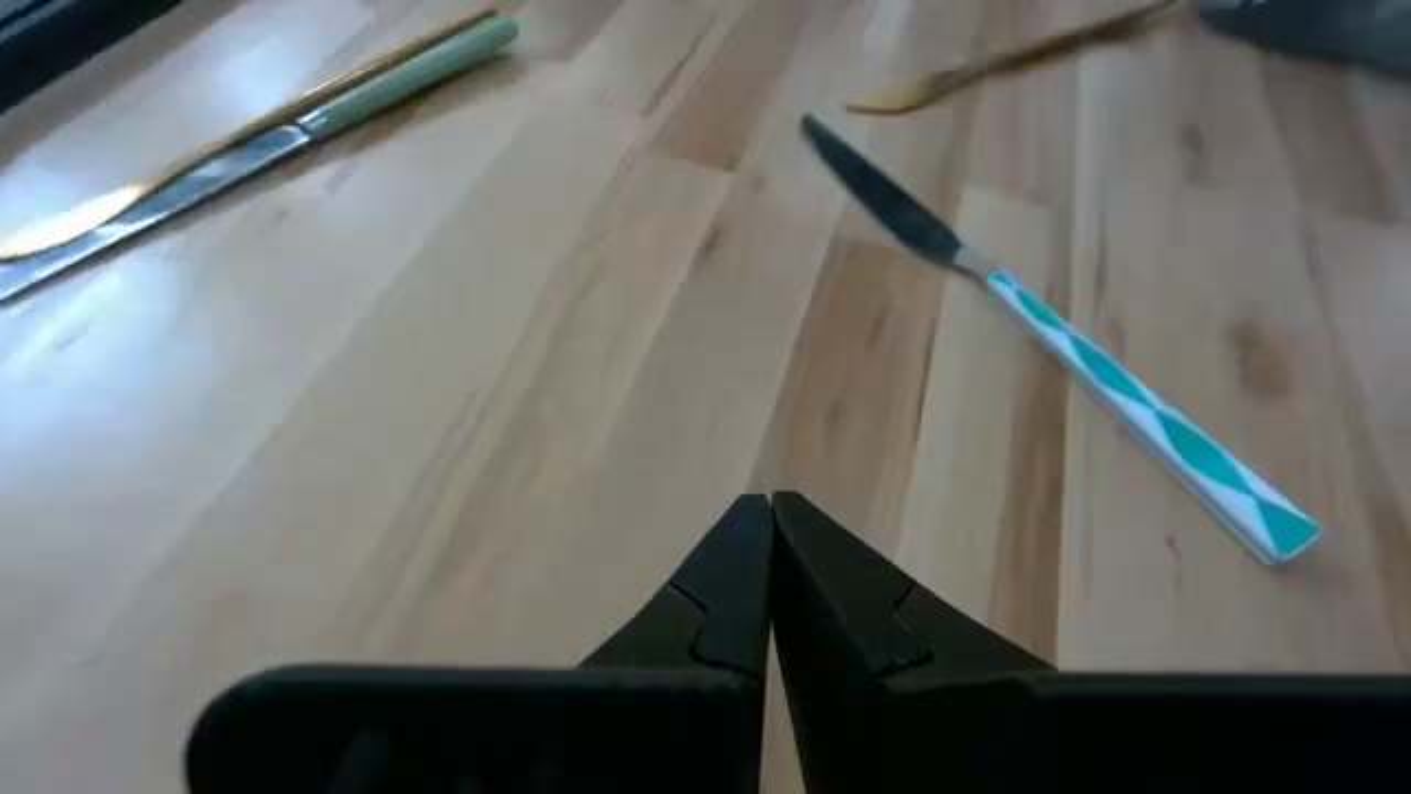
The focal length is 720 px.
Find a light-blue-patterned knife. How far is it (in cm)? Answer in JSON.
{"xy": [1275, 530], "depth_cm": 19.5}
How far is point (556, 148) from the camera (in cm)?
28.5
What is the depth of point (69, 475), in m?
0.192
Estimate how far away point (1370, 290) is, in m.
0.267
